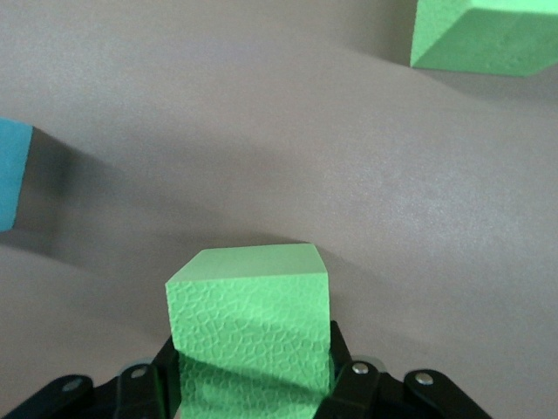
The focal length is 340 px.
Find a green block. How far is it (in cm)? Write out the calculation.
Pixel: (248, 307)
Opposite edges: (173, 338), (328, 329)
Span in the image = √((328 − 173)² + (338 − 329)²) = 155 px
Real span ≈ 5.7 cm
Distance from the camera = focal length × real span ÷ span in the image = 340 × 5.7 ÷ 155 = 12.5 cm
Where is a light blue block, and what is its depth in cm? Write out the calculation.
Pixel: (16, 134)
Opposite edges: (16, 122), (16, 213)
Span in the image = 213 − 122 = 91 px
Real span ≈ 5.0 cm
Distance from the camera = focal length × real span ÷ span in the image = 340 × 5.0 ÷ 91 = 18.7 cm
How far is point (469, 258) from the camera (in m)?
0.179
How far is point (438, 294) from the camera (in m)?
0.182
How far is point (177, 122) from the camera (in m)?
0.179
